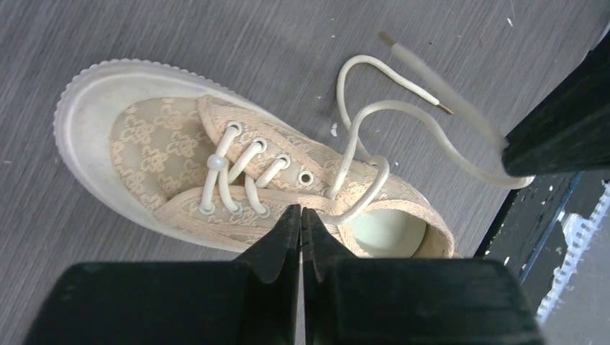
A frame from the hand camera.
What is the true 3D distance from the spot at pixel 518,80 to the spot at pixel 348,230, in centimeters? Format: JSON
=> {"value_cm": 23.2}
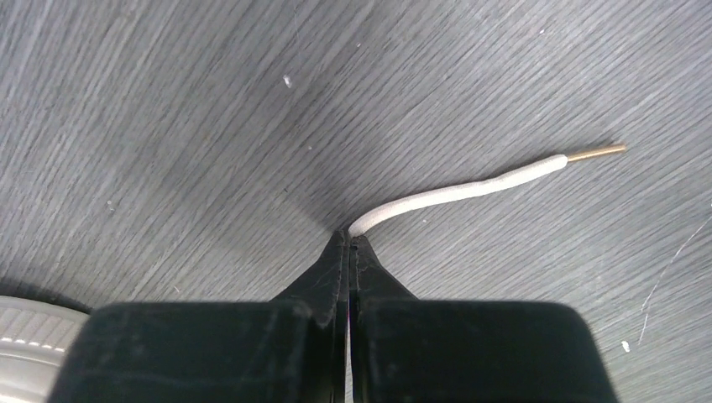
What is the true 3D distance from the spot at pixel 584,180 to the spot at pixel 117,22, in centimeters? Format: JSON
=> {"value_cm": 17.0}
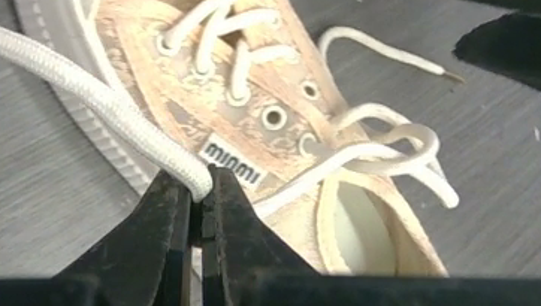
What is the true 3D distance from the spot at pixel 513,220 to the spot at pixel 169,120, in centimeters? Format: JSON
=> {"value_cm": 26.8}
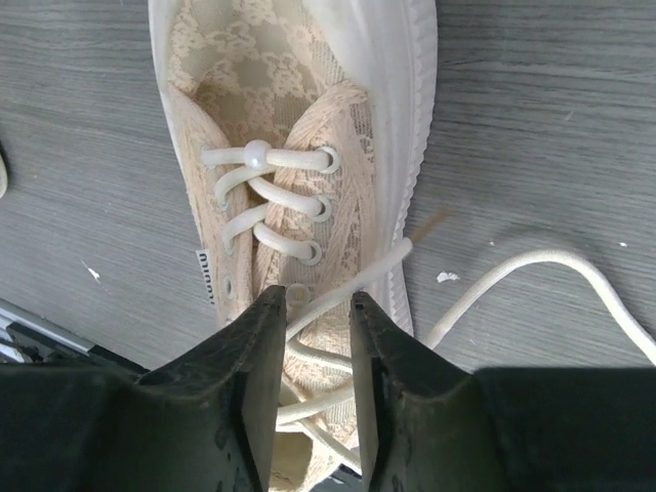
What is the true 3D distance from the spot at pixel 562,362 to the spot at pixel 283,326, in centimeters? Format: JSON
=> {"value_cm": 13.5}
